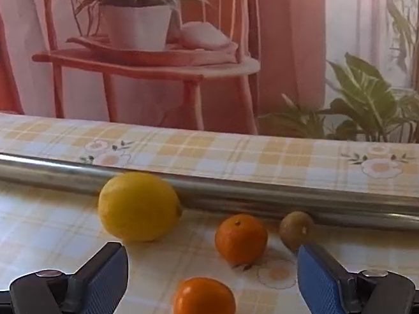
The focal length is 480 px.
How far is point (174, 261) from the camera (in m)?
0.349
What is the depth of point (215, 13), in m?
0.763
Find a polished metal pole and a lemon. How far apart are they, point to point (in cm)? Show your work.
Polished metal pole: pixel (362, 200), depth ≈ 34.9 cm
Lemon: pixel (139, 207), depth ≈ 34.7 cm
Offset across the image ≈ 16.8 cm
Depth offset = 34.9 - 34.7 = 0.2 cm
Distance = √(offset across the image² + depth offset²) = √(16.8² + 0.2²) = 16.8 cm
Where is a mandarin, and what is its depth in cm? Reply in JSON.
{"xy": [205, 305], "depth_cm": 27.7}
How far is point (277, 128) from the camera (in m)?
0.833
